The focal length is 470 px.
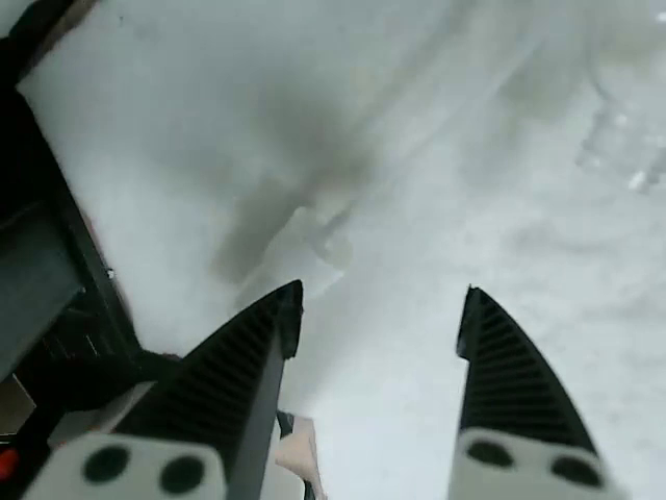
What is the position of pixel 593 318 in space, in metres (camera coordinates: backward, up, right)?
(-0.165, -0.024, 0.086)

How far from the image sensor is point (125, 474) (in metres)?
0.070

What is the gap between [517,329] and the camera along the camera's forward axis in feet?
0.363

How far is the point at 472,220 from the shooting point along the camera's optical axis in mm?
148

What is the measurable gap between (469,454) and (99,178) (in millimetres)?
130

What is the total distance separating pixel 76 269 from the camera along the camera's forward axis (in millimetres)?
156

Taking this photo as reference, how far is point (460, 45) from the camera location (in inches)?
4.96

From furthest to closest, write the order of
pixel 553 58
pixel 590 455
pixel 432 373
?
1. pixel 432 373
2. pixel 553 58
3. pixel 590 455

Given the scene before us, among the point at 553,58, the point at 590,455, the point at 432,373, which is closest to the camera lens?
the point at 590,455

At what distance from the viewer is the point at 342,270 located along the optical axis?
159 mm

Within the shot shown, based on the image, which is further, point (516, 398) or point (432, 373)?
point (432, 373)

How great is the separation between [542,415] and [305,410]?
0.120 metres

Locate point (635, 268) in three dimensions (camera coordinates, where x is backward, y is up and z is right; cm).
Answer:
(-15.5, -0.6, 9.5)

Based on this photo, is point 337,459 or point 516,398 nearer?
point 516,398

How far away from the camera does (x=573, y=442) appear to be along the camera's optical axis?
0.081m

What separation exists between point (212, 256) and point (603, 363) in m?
0.146

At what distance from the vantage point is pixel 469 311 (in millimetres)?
121

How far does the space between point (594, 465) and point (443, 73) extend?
10.0 cm

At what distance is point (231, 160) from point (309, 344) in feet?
0.240

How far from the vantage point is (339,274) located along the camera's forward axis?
0.523ft

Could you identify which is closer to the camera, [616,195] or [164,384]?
[164,384]

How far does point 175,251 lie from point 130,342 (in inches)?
1.67

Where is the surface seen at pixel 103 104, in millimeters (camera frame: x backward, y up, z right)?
(-135, 42, -70)
